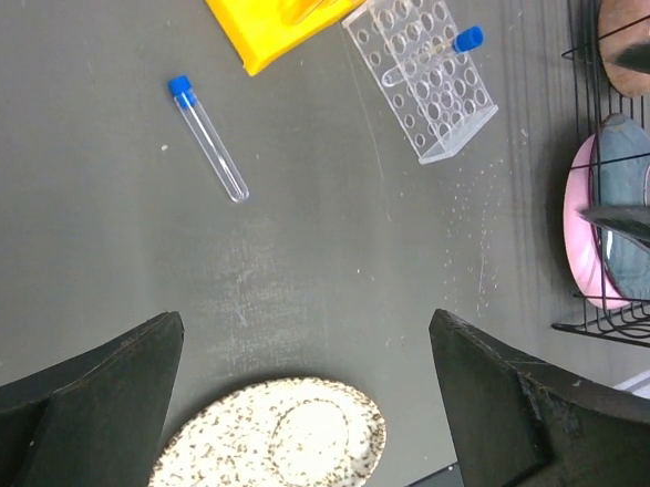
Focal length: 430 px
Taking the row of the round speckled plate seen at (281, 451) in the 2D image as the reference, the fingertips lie above it.
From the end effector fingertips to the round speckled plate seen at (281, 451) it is 192 millimeters.
